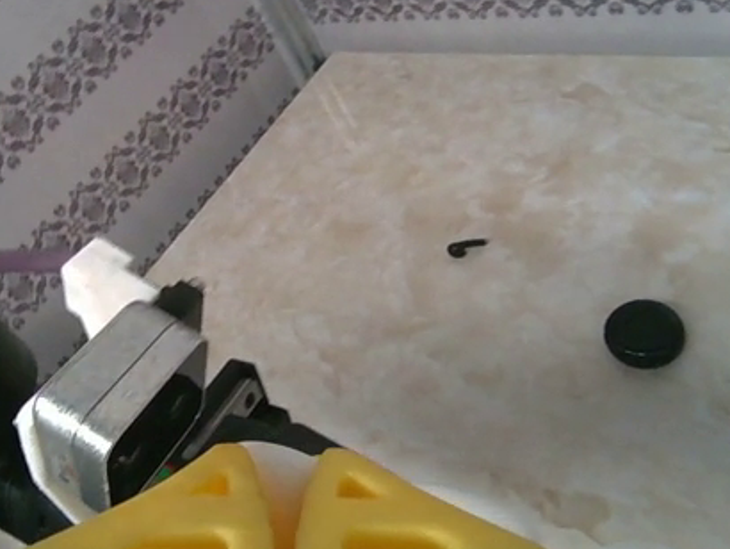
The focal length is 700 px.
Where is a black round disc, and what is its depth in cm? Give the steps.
Pixel: (645, 335)
Endpoints: (644, 300), (644, 368)
Apparent span = 368 - 300 = 68 px
Physical span ≈ 4.7 cm
Distance from the camera = focal length · physical span / apparent span = 700 · 4.7 / 68 = 48.4 cm
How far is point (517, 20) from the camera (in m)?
0.736
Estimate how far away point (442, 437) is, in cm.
49.3
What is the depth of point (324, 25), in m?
0.931
